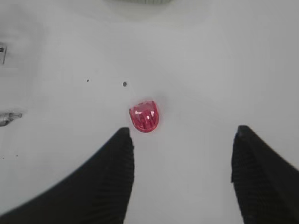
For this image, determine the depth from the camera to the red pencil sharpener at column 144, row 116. around 14.9 in
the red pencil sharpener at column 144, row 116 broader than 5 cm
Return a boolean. false
